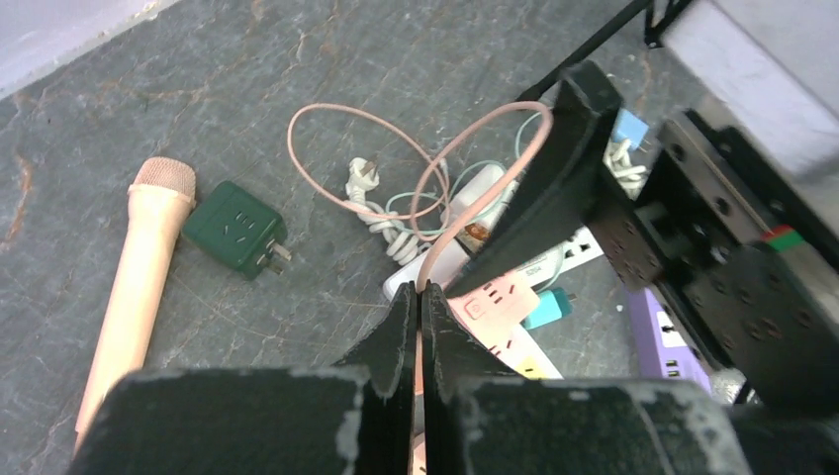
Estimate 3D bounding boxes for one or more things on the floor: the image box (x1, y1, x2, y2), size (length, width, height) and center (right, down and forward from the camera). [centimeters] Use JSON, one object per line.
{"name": "dark green power adapter", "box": [182, 181, 291, 280], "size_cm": [7.2, 5.5, 5.8], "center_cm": [-14.5, 0.2, 36.2]}

